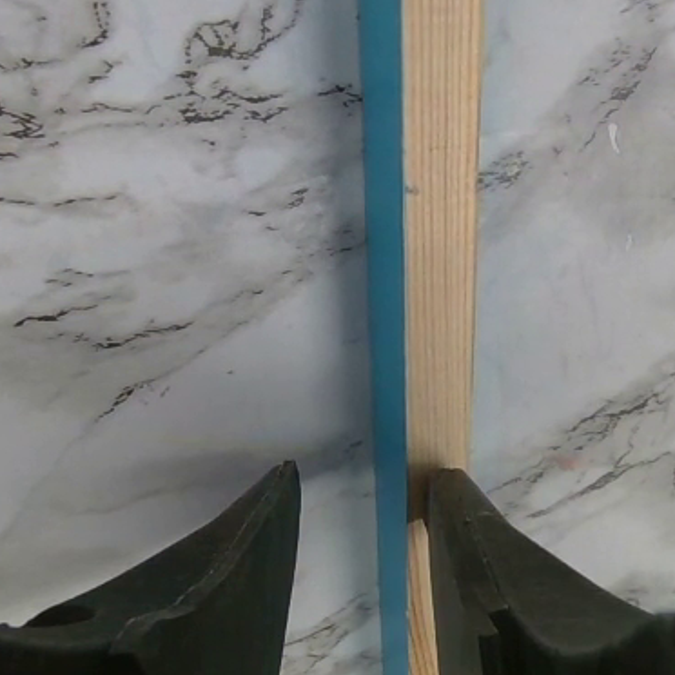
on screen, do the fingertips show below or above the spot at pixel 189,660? Above
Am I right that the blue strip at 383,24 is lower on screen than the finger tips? No
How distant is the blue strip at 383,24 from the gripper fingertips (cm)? About 8.7 cm
